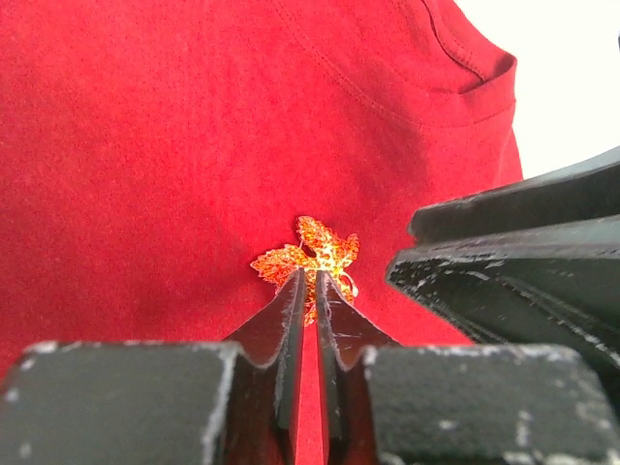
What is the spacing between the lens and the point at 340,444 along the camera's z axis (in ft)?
0.210

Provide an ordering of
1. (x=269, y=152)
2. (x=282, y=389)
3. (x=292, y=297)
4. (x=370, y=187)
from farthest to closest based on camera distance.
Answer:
(x=370, y=187)
(x=269, y=152)
(x=292, y=297)
(x=282, y=389)

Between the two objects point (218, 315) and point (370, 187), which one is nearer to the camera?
point (218, 315)

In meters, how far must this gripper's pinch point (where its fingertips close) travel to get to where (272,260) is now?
0.018

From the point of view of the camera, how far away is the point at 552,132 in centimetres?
25.7

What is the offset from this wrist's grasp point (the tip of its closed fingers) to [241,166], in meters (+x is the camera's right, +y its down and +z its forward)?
(-0.027, -0.046, 0.004)

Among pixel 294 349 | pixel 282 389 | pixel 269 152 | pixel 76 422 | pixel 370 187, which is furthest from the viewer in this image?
pixel 370 187

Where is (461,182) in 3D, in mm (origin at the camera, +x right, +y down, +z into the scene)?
(82, -29, 207)

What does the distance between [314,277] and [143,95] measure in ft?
0.311

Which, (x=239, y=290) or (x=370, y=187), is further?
(x=370, y=187)

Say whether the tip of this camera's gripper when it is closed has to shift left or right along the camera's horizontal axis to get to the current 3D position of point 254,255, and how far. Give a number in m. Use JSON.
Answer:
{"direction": "left", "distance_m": 0.022}

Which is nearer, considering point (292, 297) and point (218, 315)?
point (292, 297)

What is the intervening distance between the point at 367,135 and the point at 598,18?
0.800ft

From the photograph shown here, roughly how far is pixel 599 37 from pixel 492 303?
0.288 m

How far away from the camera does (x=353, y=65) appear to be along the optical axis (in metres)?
0.176

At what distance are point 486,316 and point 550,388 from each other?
97 mm

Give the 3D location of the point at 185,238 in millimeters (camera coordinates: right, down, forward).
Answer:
(-48, 1, 143)

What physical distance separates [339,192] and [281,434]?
122 mm

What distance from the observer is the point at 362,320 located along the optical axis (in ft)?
0.314

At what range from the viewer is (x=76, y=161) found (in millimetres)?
127

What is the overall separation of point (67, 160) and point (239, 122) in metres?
0.063

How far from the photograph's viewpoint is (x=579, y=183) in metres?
0.120

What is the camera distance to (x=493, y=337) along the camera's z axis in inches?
4.82

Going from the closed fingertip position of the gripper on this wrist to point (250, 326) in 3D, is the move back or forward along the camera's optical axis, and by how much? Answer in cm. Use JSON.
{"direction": "back", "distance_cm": 5.9}

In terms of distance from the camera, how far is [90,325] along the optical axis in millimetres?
128

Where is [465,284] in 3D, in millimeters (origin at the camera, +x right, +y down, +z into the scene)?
(49, 16, 121)

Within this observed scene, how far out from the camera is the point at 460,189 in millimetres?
207
